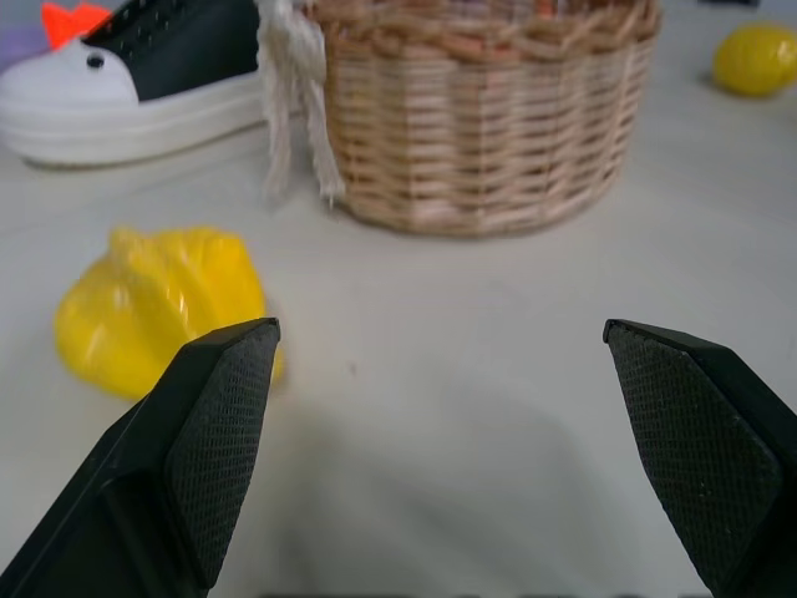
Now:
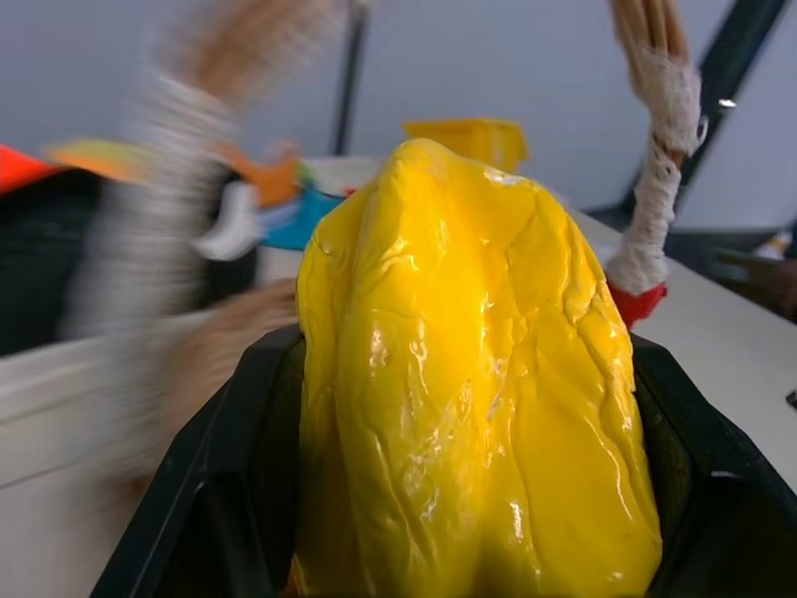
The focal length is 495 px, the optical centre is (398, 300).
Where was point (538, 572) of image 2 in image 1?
out of view
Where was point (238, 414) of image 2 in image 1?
on the gripper
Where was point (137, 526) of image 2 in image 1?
on the gripper
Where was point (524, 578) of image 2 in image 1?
out of view
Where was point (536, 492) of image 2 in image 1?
out of view
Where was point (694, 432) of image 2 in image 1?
on the gripper
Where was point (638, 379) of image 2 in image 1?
on the gripper
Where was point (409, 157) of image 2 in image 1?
moved
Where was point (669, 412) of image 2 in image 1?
on the gripper
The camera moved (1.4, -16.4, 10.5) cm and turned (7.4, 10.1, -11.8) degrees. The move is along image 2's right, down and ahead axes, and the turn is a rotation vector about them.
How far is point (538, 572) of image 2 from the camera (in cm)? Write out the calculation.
In image 1: out of view, so can't triangulate
Depth by eye ≈ 5.6 cm
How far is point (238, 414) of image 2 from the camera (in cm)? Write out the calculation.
In image 1: it moves with the camera, so can't triangulate
Depth by eye ≈ 6.4 cm
